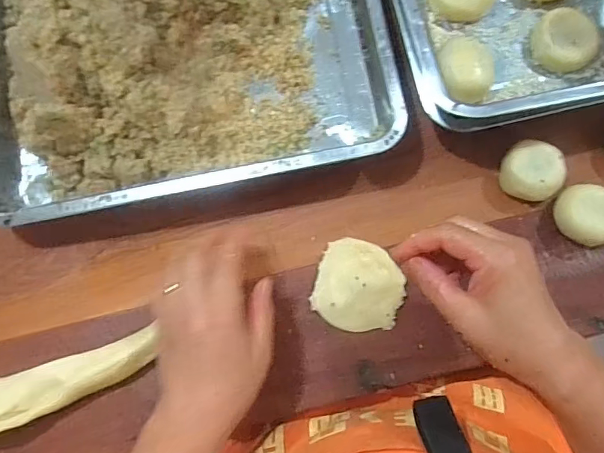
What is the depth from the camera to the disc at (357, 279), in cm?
41.5
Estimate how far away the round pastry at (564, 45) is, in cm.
43.2
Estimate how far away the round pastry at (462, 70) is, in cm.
41.3
